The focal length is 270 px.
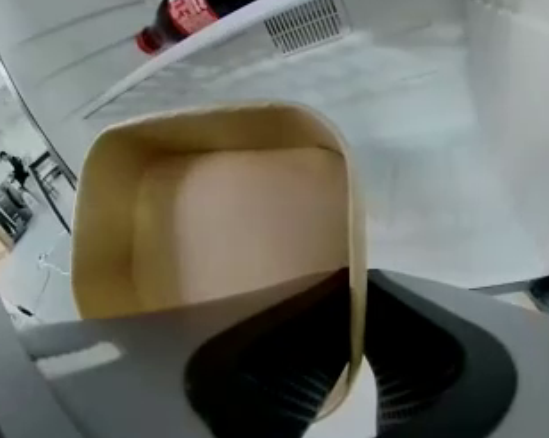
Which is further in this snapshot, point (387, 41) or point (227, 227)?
point (387, 41)

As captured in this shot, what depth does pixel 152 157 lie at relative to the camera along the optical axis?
17.5 cm

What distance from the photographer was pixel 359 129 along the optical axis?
0.324m

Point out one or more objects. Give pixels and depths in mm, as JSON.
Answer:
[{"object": "tan square paper container", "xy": [220, 227], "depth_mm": 160}]

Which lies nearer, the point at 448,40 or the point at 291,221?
the point at 291,221

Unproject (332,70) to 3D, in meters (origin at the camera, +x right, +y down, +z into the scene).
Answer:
(0.061, -0.173, 0.277)

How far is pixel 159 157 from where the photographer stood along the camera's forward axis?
0.174 metres

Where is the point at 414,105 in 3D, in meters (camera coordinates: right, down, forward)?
(0.161, -0.130, 0.265)

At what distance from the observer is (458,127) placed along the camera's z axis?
0.832 ft

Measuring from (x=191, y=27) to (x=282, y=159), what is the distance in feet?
0.636

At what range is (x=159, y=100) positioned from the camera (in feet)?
1.061

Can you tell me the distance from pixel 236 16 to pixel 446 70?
23.6cm

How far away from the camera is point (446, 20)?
0.174 metres

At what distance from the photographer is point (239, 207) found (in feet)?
0.501

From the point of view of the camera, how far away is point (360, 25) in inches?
8.72

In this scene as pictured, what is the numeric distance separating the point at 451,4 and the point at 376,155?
210mm

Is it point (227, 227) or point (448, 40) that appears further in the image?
point (448, 40)

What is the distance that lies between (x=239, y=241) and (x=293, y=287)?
59 mm
